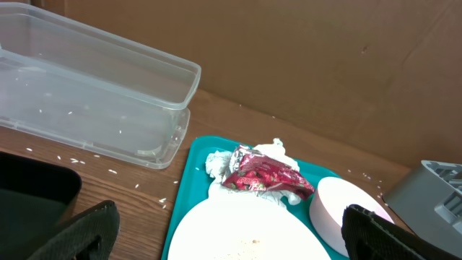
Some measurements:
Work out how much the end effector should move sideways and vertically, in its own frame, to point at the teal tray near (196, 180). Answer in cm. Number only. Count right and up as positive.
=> -5.0, -13.7
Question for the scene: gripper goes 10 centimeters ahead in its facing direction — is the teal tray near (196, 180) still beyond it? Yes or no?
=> yes
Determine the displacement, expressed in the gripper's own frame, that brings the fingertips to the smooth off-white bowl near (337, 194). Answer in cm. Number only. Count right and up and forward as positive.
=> +15.1, -15.7, +19.0
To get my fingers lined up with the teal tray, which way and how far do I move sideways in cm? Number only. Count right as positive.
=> -5.0
